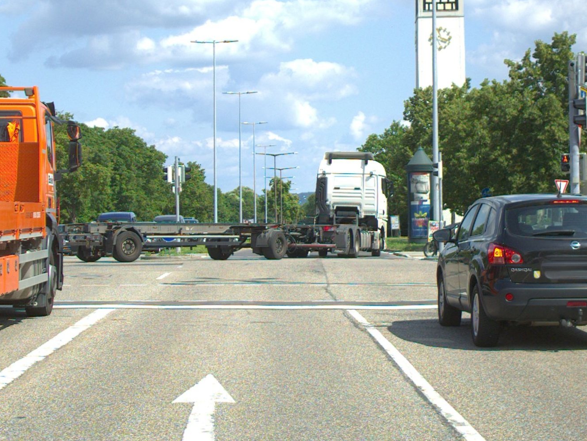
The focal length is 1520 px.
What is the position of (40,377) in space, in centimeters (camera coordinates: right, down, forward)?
(-223, 137, 1334)

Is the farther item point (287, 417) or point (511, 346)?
point (511, 346)

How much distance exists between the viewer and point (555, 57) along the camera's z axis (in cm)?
7186

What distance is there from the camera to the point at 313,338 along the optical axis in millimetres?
17093

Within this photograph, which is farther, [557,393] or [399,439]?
[557,393]

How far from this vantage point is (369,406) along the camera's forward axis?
37.2ft

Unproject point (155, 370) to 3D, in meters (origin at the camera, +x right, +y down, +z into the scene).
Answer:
(-1.26, 1.36, 13.82)

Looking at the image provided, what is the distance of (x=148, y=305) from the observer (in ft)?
72.0

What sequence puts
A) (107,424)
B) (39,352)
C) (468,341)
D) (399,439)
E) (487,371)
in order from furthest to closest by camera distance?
(468,341) > (39,352) > (487,371) > (107,424) > (399,439)

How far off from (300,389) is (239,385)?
0.56 m

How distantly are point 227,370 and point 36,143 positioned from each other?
23.1 feet

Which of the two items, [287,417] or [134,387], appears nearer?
[287,417]

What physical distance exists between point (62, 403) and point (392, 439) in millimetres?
2988

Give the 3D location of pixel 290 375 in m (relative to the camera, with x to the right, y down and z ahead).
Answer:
(-0.02, 1.35, 13.42)

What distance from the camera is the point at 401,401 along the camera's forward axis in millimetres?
11651

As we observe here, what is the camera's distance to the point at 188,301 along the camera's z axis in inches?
923

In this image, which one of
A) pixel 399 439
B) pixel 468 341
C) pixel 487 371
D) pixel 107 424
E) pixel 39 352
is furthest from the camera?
pixel 468 341

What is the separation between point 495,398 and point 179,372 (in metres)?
3.10

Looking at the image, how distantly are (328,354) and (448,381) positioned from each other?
2340mm

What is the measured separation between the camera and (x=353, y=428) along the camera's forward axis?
10.2m

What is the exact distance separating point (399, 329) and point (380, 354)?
10.1 feet

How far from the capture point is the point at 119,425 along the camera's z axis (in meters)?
10.4

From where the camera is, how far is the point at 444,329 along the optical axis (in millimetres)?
18143
